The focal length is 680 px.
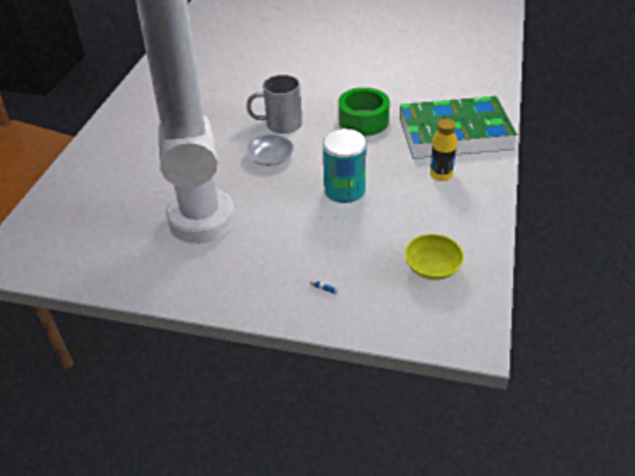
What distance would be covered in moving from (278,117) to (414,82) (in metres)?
0.34

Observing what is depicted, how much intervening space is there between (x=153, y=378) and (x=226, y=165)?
2.749 feet

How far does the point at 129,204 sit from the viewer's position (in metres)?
1.21

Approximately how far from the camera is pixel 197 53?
157.8 centimetres

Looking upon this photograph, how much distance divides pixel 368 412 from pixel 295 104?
2.846 ft

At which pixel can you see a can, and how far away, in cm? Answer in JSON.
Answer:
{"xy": [344, 166], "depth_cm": 112.2}

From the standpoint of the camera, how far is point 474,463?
5.460ft

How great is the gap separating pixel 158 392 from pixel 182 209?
2.903ft

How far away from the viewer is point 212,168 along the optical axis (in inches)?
40.71

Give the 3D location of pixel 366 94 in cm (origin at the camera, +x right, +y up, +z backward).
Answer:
(9.9, 29.0, -135.8)

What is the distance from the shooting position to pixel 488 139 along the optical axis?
1255 mm

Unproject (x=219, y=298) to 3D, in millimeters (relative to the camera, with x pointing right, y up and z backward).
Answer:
(-149, -92, -1041)

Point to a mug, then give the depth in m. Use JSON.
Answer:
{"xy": [280, 105], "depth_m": 1.292}

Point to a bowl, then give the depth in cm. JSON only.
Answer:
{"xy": [434, 256], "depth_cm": 108.1}

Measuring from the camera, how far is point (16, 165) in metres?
1.82

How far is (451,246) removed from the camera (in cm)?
107.1

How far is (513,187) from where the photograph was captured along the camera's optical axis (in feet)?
3.94
